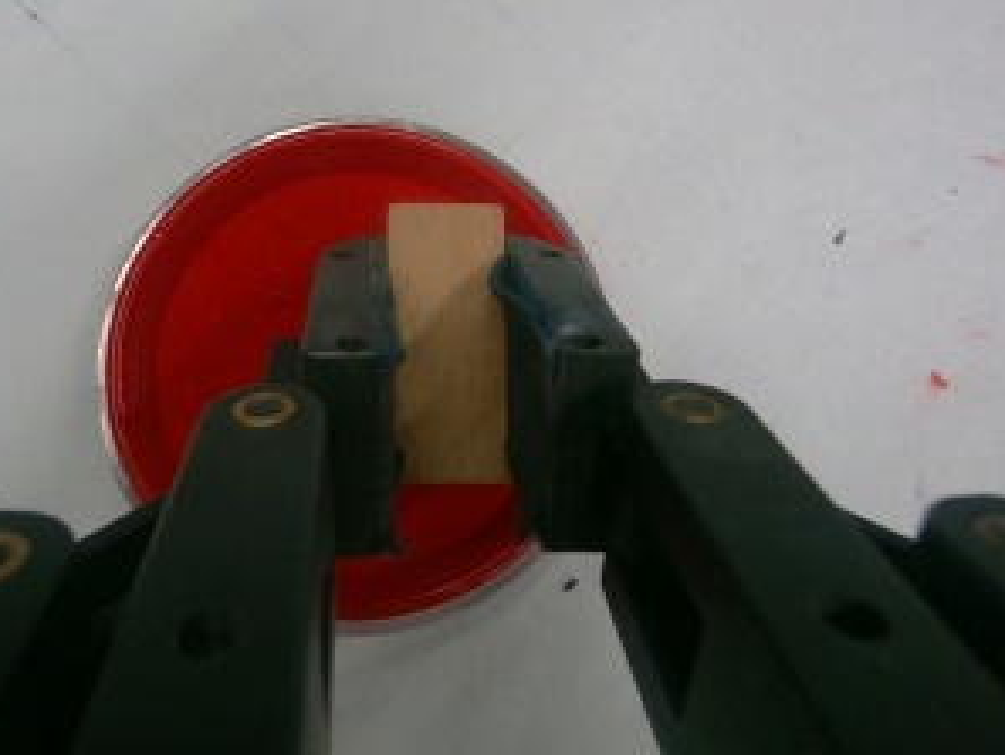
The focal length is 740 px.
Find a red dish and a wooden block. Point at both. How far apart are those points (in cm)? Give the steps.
Red dish: at (299, 191), depth ≈ 11.6 cm
Wooden block: at (444, 238), depth ≈ 10.0 cm
Difference across the image ≈ 2.4 cm
Depth difference = 11.6 − 10.0 = 1.6 cm
Total distance = √(difference across the image² + depth difference²) = √(2.4² + 1.6²) = 2.9 cm
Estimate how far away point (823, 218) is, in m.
0.130
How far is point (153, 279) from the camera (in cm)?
11.2
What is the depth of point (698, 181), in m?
0.130
